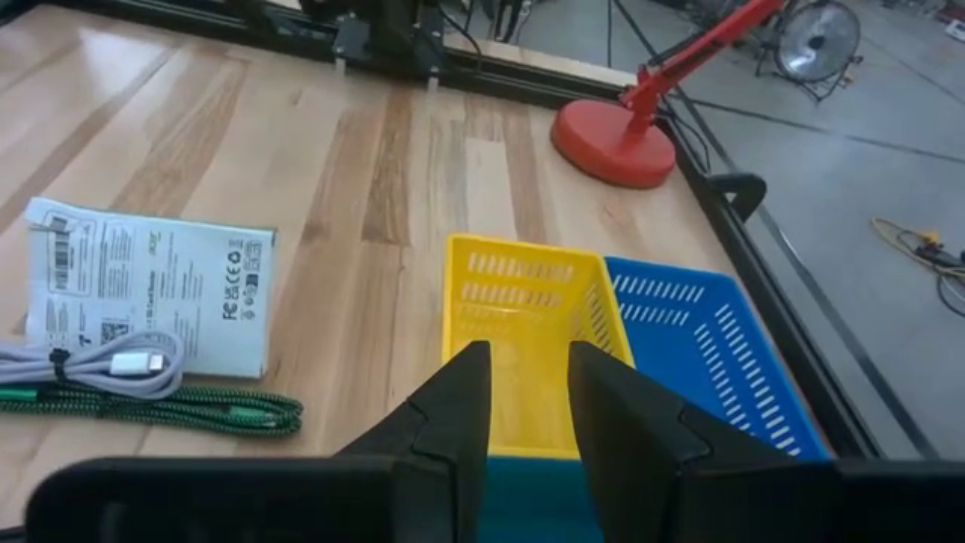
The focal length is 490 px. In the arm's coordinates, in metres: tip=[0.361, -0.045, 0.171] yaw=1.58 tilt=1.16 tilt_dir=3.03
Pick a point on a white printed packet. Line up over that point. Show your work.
White printed packet: at (153, 287)
Where the gripper would land: below the picture
Gap right in the picture ~ -0.153 m
Gap up in the picture ~ 0.113 m
Picture right, in the arm's axes = (cos(yaw), sin(yaw)) = (cos(1.58), sin(1.58)) = (-0.009, 1.000)
Picture up, in the arm's axes = (-sin(yaw), cos(yaw)) = (-1.000, -0.009)
Move = gap right * picture right + gap up * picture up = -0.153 * (-0.009, 1.000) + 0.113 * (-1.000, -0.009) = (-0.112, -0.154) m
New position = tip + move = (0.361, -0.045) + (-0.112, -0.154) = (0.249, -0.199) m
Length of the move = sqrt((-0.112)**2 + (-0.154)**2) = 0.190 m
Lined up before the move (within 0.02 m)? 0.190 >= 0.02, so no
